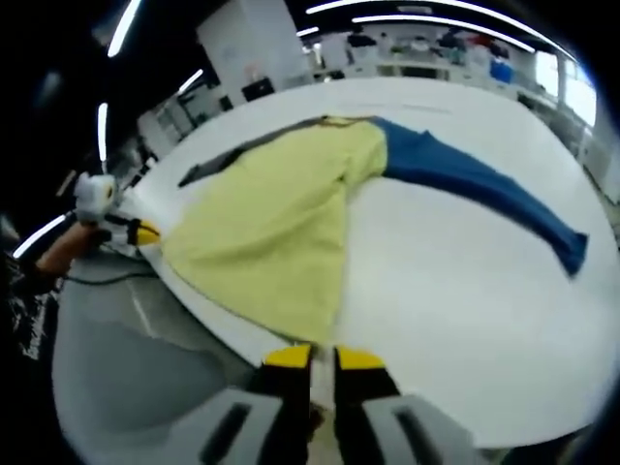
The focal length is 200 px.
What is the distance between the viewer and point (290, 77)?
6.476ft

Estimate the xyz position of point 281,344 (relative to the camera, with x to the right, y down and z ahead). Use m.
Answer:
(-0.030, 0.078, 0.153)

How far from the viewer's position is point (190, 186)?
419mm

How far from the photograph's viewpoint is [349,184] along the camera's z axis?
8.89 inches

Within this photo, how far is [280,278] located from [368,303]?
0.084 m

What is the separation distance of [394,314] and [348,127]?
34.3 cm

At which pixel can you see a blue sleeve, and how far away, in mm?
[484,188], 166 mm

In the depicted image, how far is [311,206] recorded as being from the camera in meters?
0.225

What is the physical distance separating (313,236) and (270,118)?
1.822ft

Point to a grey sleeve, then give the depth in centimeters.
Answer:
(223, 165), 40.0 centimeters

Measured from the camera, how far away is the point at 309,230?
208mm

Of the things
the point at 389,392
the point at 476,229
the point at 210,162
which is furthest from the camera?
the point at 210,162

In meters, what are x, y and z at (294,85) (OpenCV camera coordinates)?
(-0.317, -2.226, 2.079)

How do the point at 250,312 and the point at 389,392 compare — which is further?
the point at 250,312

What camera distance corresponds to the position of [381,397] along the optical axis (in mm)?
62

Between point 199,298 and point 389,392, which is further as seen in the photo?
point 199,298

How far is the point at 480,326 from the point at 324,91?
884 mm

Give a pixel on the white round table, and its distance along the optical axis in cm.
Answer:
[465,320], 11.7 cm

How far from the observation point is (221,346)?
16.6 centimetres

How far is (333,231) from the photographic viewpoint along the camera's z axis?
0.643ft
